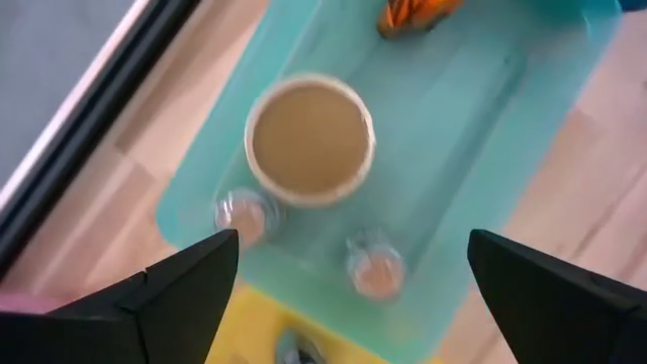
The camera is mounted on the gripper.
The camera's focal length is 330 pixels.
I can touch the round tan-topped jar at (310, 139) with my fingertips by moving 17 millimeters to the left, 24 millimeters up and 51 millimeters forward.
